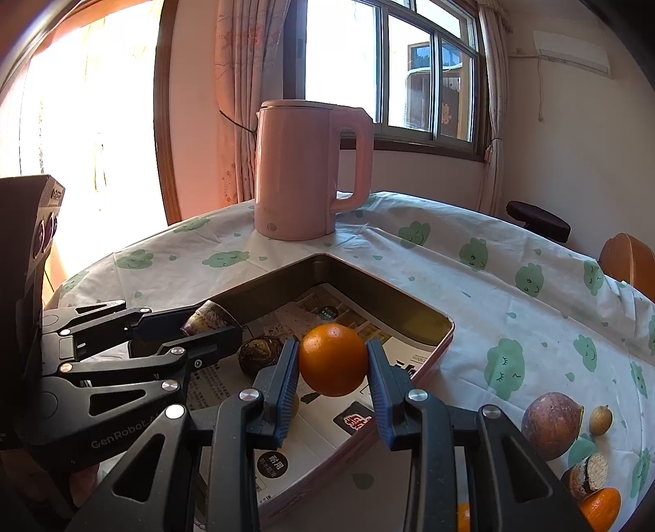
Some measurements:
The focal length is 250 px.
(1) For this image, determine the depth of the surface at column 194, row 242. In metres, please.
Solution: 0.350 m.
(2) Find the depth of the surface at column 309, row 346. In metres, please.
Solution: 0.110 m.
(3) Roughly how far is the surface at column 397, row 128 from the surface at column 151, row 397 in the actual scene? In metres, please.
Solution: 1.617 m.
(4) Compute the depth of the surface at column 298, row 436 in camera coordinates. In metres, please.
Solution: 0.138 m.
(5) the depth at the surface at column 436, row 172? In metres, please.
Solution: 1.532 m.
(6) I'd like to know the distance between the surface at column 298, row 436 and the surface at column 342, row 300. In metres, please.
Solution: 0.142 m.
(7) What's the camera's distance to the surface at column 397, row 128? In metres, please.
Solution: 1.275 m.
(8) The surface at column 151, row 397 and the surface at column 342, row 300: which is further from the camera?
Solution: The surface at column 342, row 300.
